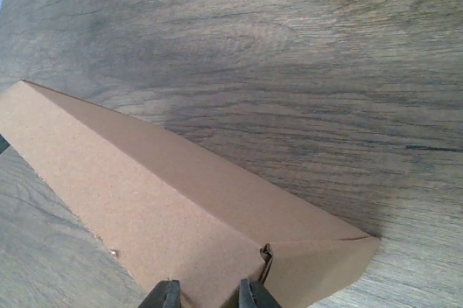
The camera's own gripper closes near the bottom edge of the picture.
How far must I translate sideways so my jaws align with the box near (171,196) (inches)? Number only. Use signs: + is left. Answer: 0.5
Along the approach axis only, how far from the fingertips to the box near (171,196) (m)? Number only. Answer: 0.030
